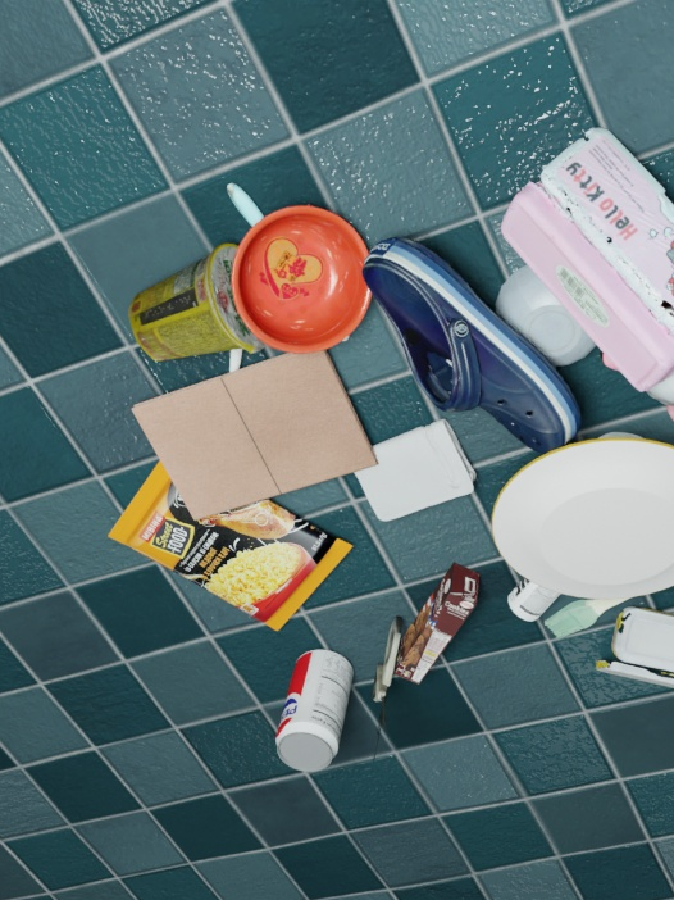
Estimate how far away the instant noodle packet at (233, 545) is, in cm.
127.9
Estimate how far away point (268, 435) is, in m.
1.175
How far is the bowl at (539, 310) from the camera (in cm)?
107.6
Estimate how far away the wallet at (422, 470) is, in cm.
119.9
